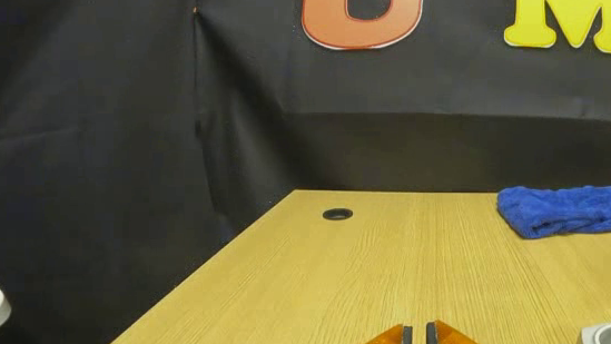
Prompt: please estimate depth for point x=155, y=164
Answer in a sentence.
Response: It's roughly 75.9 cm from the lens.

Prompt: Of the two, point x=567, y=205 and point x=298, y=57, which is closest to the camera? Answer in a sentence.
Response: Pretty sure it's point x=567, y=205.

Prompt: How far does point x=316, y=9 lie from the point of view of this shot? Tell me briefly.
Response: 73.6 cm.

